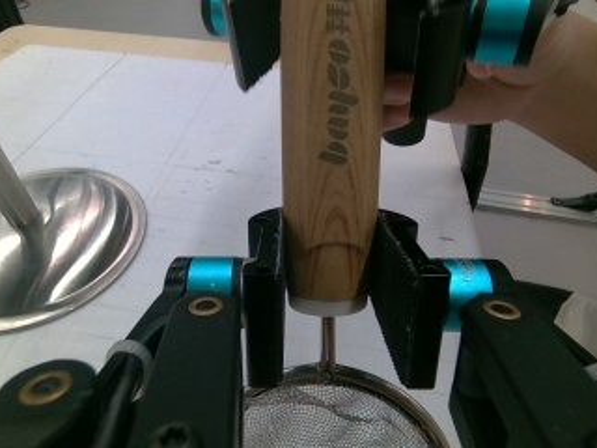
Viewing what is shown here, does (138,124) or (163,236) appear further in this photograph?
(138,124)

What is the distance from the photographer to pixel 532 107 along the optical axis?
241 millimetres

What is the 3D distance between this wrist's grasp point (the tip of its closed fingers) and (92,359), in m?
0.174

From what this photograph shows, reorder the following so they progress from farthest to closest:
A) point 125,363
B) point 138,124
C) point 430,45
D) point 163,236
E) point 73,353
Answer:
point 138,124 > point 163,236 > point 73,353 > point 430,45 > point 125,363

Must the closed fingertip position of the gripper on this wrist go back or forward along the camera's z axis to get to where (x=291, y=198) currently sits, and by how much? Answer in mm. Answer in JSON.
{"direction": "back", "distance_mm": 28}

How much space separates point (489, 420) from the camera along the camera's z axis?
6.5 centimetres

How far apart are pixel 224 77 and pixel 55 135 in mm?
184

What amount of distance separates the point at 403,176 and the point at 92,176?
0.252 metres

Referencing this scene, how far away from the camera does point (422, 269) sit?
7.2 centimetres

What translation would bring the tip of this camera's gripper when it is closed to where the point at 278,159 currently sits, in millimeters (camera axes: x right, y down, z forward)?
(-24, -63, 237)

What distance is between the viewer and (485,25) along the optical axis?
4.06 inches

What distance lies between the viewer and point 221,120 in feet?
1.279

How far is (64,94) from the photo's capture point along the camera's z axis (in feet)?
1.345

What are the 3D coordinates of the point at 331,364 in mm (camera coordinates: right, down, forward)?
(7, 32, 92)

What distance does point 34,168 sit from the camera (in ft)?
1.073

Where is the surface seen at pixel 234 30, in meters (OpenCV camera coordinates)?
(-0.017, -0.050, 0.104)

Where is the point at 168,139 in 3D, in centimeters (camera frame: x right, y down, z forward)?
(-11.8, -7.7, 36.5)

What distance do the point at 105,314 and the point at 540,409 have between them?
9.47 inches

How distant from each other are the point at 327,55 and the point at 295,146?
0.019m

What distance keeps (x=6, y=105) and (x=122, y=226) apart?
0.231 meters

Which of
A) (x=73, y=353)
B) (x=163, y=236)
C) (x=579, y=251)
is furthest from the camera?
(x=579, y=251)

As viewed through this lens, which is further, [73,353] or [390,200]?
[390,200]

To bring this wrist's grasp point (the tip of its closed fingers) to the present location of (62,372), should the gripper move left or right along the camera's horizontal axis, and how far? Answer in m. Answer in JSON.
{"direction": "left", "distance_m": 0.041}

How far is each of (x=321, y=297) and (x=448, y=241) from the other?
0.230 meters

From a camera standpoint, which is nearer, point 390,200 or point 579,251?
point 390,200

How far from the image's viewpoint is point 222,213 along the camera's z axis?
0.991 ft

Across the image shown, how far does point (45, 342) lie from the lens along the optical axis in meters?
0.225
